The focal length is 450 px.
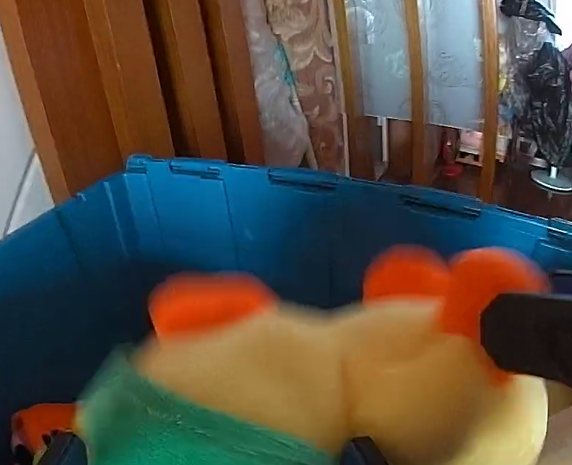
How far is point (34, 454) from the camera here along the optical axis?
28.8 cm

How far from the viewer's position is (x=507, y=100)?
3.079 metres

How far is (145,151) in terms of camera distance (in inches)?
26.61

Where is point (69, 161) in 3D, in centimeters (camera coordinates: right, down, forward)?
(-30.3, -11.3, 58.2)

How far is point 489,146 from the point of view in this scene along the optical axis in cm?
110.7

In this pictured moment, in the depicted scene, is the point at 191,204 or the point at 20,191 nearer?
the point at 191,204

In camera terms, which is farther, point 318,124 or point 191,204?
point 318,124

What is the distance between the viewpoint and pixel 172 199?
17.21 inches

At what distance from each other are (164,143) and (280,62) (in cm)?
40.2

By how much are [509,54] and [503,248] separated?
331.8cm

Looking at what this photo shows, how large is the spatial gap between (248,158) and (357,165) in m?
0.558

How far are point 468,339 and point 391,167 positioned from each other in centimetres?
140.6

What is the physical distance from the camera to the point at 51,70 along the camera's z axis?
52.9 centimetres

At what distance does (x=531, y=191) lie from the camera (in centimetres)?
293.5

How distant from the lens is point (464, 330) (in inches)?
4.12

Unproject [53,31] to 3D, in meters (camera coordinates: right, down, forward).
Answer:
(-0.302, -0.299, 0.517)

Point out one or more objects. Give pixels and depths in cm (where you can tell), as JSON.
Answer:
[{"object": "blue crate", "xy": [285, 241], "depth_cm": 39.1}, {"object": "plush duck", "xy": [321, 386]}]

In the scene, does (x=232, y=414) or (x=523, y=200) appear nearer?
(x=232, y=414)
